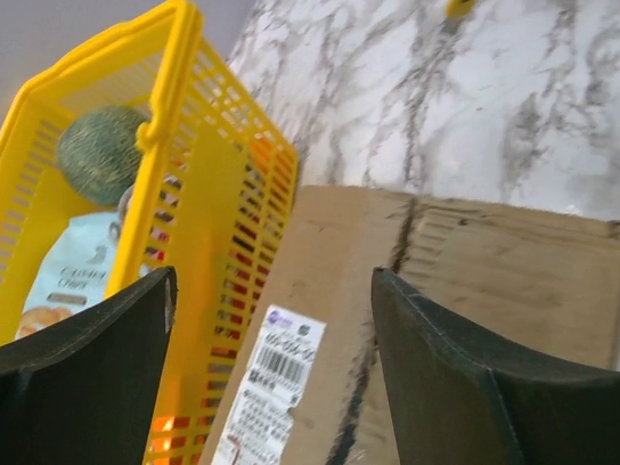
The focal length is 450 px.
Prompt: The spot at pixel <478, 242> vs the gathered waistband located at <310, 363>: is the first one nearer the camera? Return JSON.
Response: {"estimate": null}

Prompt: The spot at pixel <145, 2> and the spot at pixel <439, 447>: which of them is farther from the lens? Return JSON.
Response: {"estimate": "spot at pixel <145, 2>"}

Prompt: At which pixel can you see a white label, and how far away, in mm? Return JSON.
Response: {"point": [266, 399], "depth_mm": 255}

